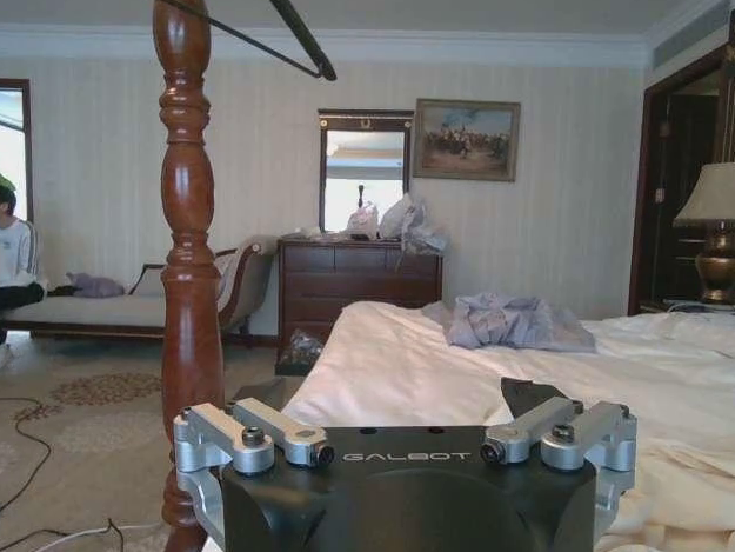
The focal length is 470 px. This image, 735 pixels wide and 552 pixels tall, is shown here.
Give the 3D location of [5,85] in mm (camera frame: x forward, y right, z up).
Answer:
(3767, -2951, 1553)

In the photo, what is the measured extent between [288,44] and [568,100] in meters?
2.25

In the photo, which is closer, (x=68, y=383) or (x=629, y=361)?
(x=629, y=361)

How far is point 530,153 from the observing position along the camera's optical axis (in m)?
3.67

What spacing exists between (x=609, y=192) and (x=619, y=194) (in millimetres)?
77

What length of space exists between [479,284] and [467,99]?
4.813 feet

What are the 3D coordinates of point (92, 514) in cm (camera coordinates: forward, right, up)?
(145.9, -87.7, -76.2)

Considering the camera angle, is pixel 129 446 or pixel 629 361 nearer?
pixel 629 361

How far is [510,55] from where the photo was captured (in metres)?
3.63

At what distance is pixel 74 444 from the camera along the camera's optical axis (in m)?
1.94

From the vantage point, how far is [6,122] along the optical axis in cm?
387.2

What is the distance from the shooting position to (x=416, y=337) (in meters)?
1.29

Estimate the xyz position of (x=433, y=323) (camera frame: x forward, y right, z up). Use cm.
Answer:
(150.9, 21.5, -15.3)

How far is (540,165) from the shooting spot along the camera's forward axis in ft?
12.07

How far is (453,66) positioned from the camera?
11.965 ft

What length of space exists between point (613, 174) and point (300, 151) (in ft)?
8.19

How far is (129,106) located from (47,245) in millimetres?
1347

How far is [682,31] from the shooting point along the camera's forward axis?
10.313ft

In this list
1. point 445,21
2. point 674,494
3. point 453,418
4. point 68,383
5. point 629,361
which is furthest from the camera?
point 445,21

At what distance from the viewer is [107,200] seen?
3.80 meters

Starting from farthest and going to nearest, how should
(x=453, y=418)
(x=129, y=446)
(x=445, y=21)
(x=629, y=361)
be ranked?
(x=445, y=21) → (x=129, y=446) → (x=629, y=361) → (x=453, y=418)

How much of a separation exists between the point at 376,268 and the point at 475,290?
3.124 ft

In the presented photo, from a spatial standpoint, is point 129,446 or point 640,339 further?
point 129,446
